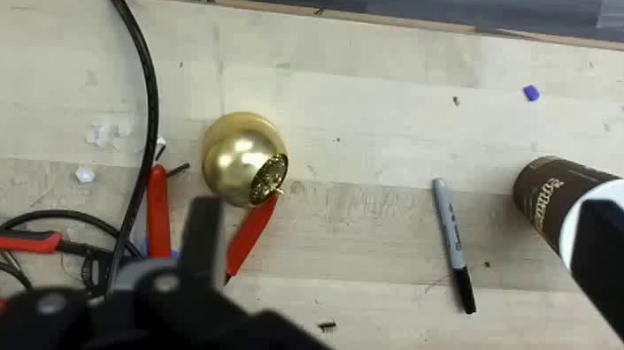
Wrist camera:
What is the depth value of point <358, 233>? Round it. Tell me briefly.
58 cm from the camera.

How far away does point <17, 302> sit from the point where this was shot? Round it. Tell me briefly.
Close to 11 cm.

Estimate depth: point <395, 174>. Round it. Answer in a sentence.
The camera is 57 cm from point <395, 174>.

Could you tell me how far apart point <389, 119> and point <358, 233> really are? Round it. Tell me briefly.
roughly 10 cm

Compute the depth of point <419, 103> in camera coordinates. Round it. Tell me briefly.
About 56 cm.

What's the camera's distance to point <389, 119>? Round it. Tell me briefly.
56 cm or so.

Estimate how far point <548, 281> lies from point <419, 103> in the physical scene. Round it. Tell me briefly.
About 22 cm, straight-line.

